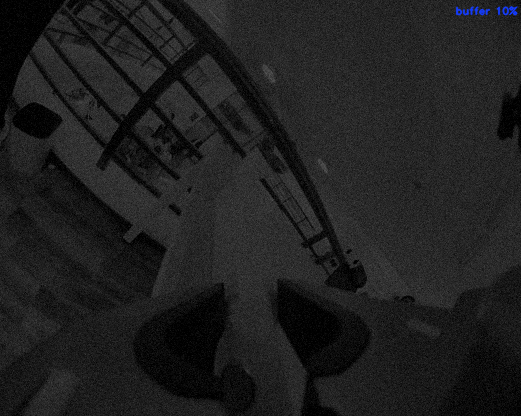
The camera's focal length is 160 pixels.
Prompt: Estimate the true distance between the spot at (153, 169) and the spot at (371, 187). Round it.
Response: around 6.0 m

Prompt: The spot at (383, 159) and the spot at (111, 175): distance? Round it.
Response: around 4.6 m

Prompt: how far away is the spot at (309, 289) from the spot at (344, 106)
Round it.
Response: around 4.4 m

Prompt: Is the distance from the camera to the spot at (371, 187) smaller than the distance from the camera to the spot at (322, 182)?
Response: yes

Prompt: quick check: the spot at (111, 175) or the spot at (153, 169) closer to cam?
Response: the spot at (111, 175)

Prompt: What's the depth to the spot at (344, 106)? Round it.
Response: around 3.1 m

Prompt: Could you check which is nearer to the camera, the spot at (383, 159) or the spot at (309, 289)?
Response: the spot at (309, 289)

